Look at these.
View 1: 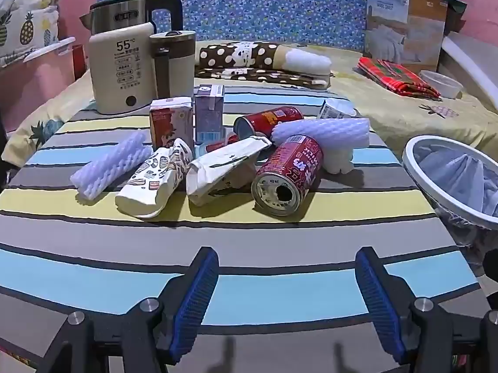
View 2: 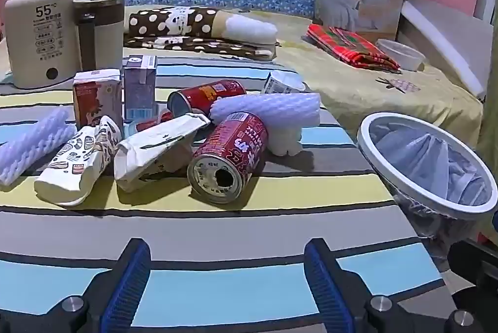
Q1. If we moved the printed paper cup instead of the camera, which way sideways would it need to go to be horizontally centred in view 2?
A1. Right

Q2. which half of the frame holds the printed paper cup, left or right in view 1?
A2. Left

